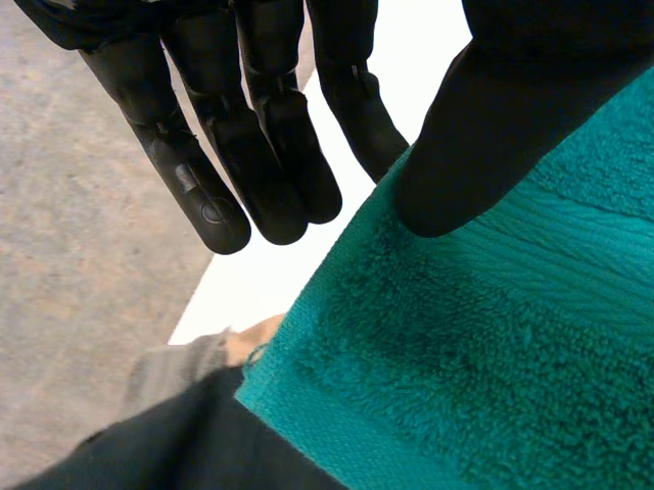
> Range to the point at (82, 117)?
490 mm.
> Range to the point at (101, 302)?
529 mm.
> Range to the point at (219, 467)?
190 mm.
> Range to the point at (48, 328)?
497 mm.
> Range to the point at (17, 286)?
473 mm.
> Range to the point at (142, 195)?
543 mm.
